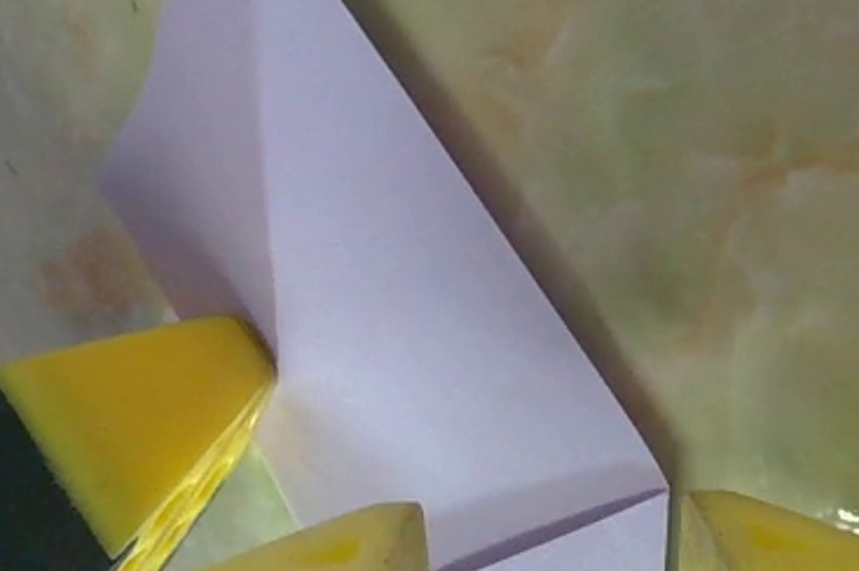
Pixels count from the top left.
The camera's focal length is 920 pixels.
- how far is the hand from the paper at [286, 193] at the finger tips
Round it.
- 0.07 m
